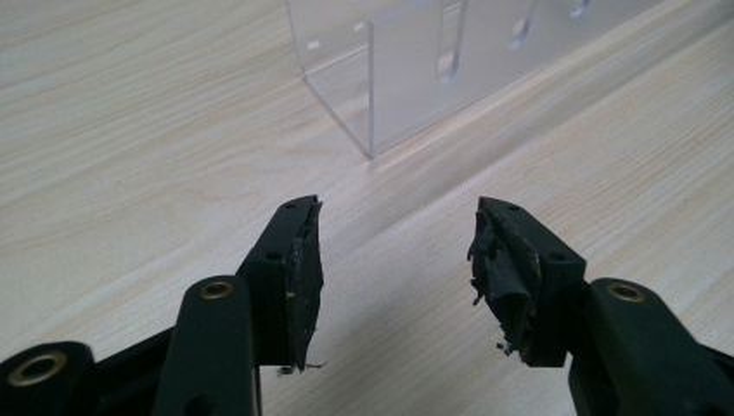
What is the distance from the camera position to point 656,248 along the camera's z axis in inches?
5.81

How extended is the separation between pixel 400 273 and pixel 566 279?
0.257 ft

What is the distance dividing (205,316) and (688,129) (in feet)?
0.715

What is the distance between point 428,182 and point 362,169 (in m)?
0.030

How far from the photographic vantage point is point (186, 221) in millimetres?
157

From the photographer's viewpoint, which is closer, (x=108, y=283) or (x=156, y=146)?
(x=108, y=283)

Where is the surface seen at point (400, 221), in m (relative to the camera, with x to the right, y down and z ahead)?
(0.015, 0.006, 0.156)

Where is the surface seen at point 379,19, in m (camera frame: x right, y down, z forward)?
(0.004, -0.057, 0.113)

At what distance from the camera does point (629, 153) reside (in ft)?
0.559

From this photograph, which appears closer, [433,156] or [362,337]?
[362,337]

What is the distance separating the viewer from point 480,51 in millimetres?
154

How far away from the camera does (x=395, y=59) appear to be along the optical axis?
129 millimetres

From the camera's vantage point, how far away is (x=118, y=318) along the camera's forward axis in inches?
5.41

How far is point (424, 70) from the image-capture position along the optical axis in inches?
5.67

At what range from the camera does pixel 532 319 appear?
0.075 meters

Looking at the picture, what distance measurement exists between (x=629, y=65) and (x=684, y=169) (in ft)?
0.219

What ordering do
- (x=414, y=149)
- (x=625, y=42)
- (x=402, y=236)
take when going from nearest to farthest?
(x=402, y=236) < (x=414, y=149) < (x=625, y=42)

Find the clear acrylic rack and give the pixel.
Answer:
(433, 59)
